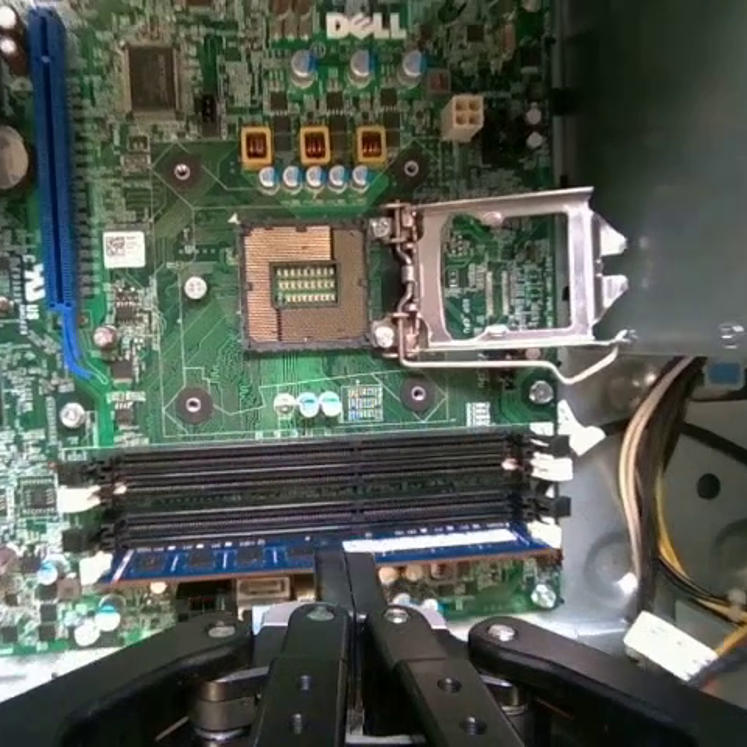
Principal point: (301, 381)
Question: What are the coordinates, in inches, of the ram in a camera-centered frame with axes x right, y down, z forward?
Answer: -1.2, 2.1, 7.5

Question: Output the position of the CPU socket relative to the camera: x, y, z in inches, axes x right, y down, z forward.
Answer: 0.0, -1.2, 7.9

